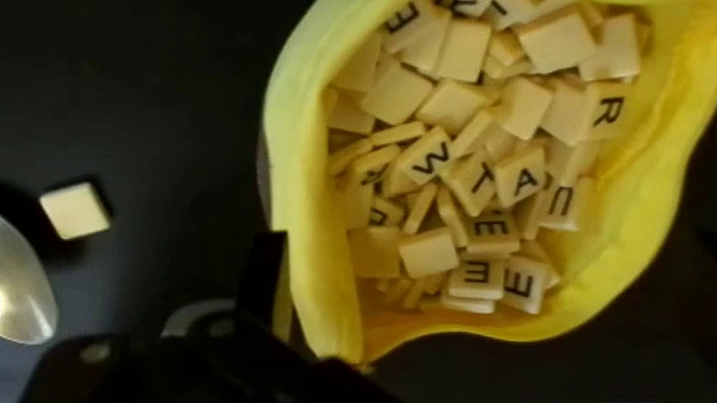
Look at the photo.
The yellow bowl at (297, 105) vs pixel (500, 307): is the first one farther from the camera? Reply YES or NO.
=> NO
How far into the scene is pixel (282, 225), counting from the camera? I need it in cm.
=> 20.1 centimeters
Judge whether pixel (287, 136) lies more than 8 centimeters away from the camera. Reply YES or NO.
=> YES
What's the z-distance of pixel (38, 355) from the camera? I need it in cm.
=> 29.2 centimeters
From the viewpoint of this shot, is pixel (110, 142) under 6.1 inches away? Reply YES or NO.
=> NO
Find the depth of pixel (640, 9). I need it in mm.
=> 209 millimeters
